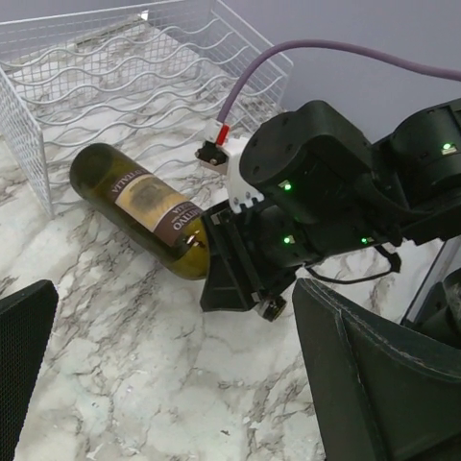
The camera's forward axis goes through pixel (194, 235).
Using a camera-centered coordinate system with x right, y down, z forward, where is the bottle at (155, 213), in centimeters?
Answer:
[-4.0, -2.3, 43.4]
